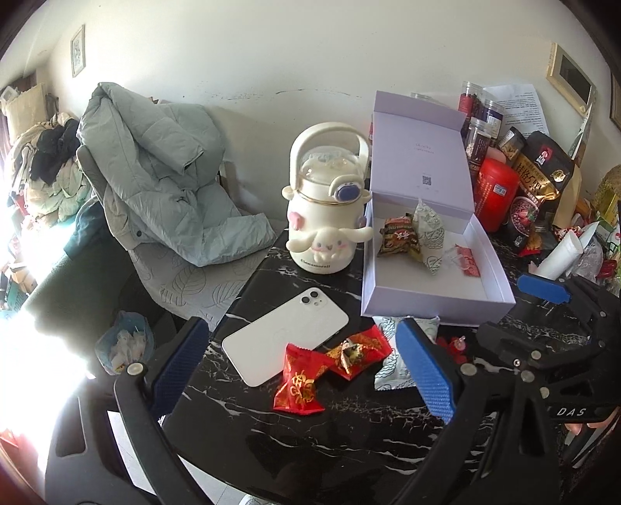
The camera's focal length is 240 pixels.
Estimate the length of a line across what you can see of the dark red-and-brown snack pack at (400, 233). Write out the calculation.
True span ≈ 5.8 cm
Edges: (399, 253), (402, 216)
Apparent span = √((402 - 399)² + (253 - 216)²) = 37 px
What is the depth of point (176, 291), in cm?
63.3
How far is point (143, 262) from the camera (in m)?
0.603
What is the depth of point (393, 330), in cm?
23.5
